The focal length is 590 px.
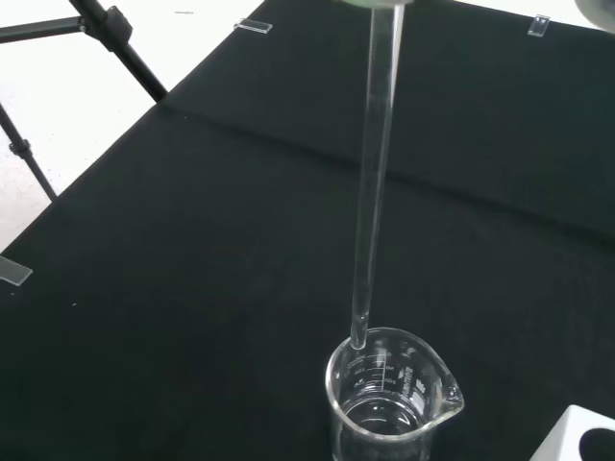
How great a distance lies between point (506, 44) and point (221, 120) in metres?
0.35

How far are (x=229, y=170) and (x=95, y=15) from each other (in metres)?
0.22

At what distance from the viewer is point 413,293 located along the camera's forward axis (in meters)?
0.48

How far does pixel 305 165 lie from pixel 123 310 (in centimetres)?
22.1

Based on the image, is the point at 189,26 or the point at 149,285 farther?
the point at 189,26

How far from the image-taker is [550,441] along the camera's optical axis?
0.35 m

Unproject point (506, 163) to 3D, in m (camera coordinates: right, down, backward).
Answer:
(0.191, -0.066, -0.572)

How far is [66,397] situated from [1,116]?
32.87 inches

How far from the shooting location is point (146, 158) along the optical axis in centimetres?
59.5

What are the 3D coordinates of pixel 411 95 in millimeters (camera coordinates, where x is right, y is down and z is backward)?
(112, -150, -648)

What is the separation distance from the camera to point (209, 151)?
600 millimetres

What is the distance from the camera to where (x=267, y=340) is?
0.45m

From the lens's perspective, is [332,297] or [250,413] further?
[332,297]

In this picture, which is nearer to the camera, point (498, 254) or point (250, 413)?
point (250, 413)

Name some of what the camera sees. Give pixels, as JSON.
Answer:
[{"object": "spouted beaker", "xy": [389, 398]}]

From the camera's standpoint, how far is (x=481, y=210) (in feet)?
1.75

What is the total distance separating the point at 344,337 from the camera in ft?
1.49

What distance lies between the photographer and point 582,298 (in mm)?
469
